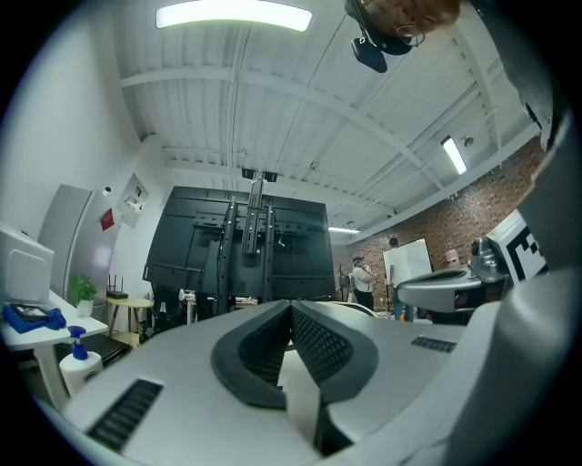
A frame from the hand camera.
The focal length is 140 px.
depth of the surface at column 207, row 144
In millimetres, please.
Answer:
~1827 millimetres
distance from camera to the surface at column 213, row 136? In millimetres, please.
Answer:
~1712 millimetres
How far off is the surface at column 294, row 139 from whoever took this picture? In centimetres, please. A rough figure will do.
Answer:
~191 centimetres
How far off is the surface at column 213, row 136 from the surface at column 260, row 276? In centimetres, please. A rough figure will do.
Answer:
~222 centimetres
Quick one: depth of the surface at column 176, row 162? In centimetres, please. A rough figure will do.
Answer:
~197 centimetres
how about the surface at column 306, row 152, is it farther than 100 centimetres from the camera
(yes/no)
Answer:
Yes
